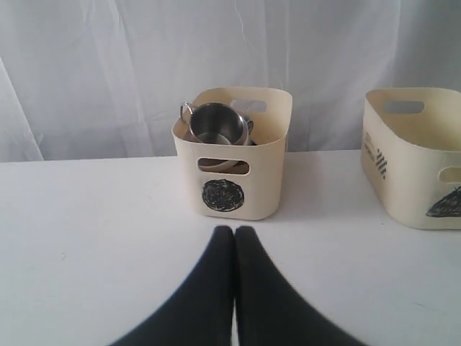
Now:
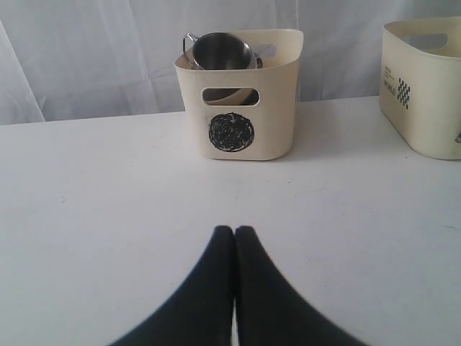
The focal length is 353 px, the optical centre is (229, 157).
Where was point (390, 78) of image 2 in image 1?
[370, 145]
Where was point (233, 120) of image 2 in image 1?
[225, 185]
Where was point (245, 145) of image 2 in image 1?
[235, 206]
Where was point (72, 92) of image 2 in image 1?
[70, 131]
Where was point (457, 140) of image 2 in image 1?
[427, 214]
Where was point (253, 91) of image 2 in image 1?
[244, 162]
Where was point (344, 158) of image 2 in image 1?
[326, 221]
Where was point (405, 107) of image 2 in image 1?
[383, 177]
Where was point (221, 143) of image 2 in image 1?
[213, 203]
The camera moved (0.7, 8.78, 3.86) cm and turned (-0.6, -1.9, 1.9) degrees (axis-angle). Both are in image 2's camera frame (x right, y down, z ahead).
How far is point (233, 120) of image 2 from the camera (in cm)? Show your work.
Same point in image 1: (225, 185)
Lens distortion: small
Without the rotation = (225, 185) rotated by (0.6, 1.9, -1.9) degrees = (238, 181)
Disparity in y = 181 - 120 = 61 px
Pixels from centre = 181 - 157 = 24 px
Depth = (focal length × move down - pixels from centre × move ahead) / disparity = (353 × 8.78 - 24 × 3.86) / 61 = (3099.34 - 92.64) / 61 = 3006.7 / 61 = 49.3 cm
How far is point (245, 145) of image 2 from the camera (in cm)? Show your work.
Same point in image 1: (235, 206)
Lens distortion: small
Without the rotation = (235, 206) rotated by (0.6, 1.9, -1.9) degrees = (248, 202)
Disparity in y = 202 - 145 = 57 px
Pixels from centre = 202 - 157 = 45 px
Depth = (focal length × move down - pixels from centre × move ahead) / disparity = (353 × 8.78 - 45 × 3.86) / 57 = (3099.34 - 173.7) / 57 = 2925.64 / 57 = 51.3 cm
